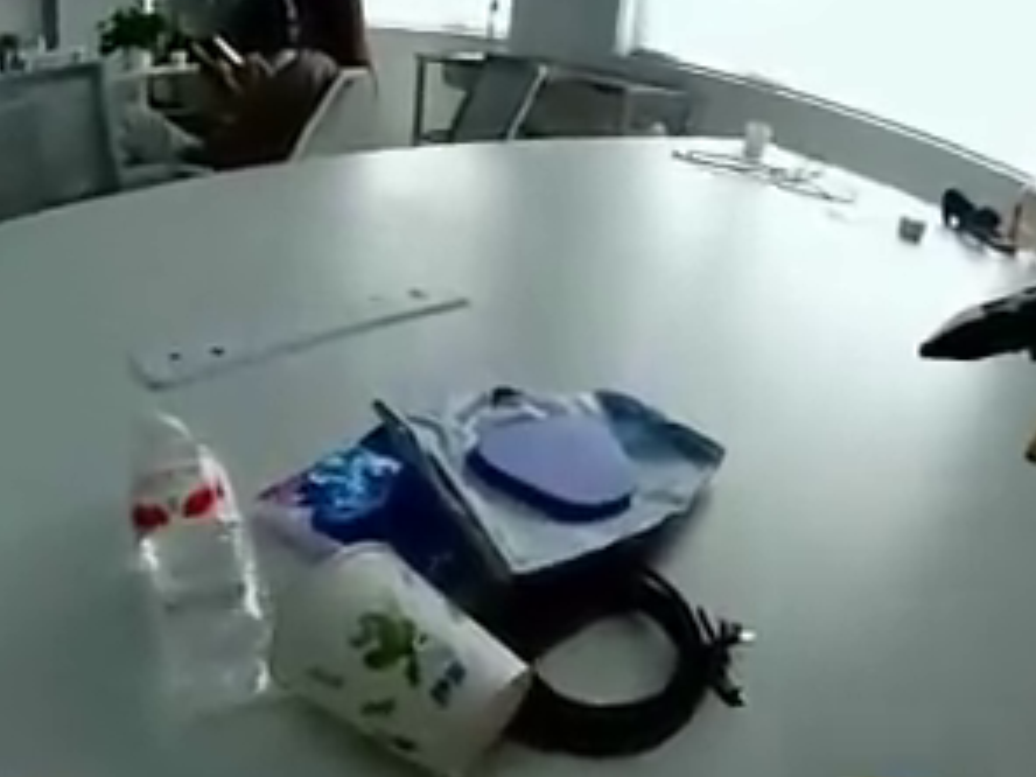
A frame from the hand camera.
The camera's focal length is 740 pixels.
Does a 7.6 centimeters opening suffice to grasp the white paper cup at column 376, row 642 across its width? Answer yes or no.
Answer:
Yes.
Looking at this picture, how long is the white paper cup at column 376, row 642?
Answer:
9.5 centimeters.
